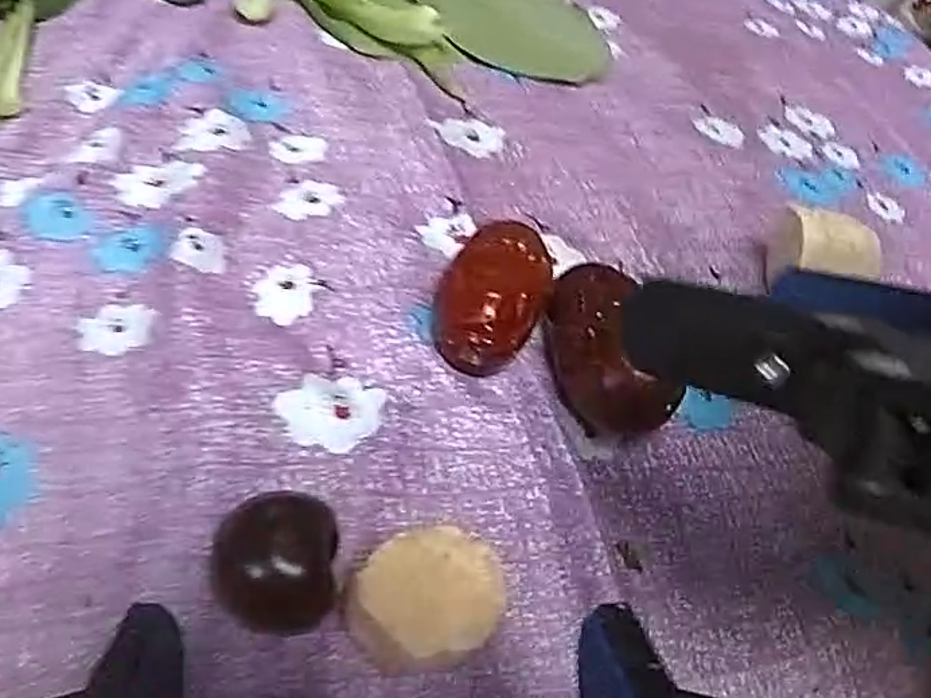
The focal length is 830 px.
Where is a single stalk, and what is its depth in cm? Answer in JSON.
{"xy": [8, 36], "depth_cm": 28.1}
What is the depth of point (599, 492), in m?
0.194
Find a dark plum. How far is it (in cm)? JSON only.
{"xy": [276, 561], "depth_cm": 15.4}
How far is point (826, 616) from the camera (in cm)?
17.9
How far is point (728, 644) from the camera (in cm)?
17.2
